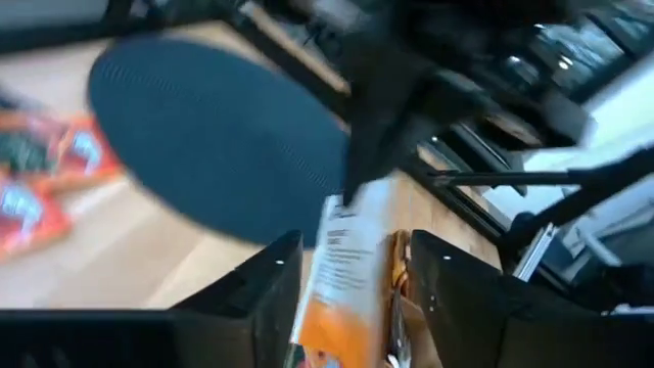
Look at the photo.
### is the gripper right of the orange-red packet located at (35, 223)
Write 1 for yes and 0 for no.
1

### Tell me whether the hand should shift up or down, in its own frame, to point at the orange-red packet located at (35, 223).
down

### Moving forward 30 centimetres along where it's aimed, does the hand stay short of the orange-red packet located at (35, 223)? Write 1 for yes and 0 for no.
0

